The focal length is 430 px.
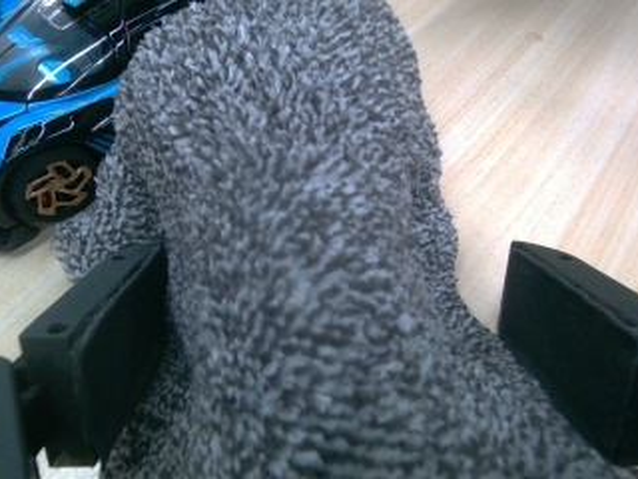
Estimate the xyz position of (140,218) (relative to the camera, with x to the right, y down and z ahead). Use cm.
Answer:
(-3.7, -0.4, 8.6)

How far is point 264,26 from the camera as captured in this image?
0.068 meters

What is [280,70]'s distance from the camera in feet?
0.211

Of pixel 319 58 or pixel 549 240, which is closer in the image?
pixel 319 58

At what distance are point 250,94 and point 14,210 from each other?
0.251ft

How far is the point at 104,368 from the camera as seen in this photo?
0.062 m

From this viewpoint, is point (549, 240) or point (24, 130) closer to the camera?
point (24, 130)

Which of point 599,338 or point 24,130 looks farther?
point 24,130

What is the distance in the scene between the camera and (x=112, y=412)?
64 millimetres

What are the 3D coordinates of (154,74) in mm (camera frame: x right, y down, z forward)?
(-27, -27, 69)

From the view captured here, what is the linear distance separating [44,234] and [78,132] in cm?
3.1

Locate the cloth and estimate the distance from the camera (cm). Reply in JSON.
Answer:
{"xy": [290, 200], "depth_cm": 5.2}

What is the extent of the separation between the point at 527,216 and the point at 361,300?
0.099 meters

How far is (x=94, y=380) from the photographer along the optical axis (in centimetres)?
5.9

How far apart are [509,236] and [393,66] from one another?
70 millimetres

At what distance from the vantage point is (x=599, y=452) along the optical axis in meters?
0.069

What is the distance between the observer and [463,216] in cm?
12.6

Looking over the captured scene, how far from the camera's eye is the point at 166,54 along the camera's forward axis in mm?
69
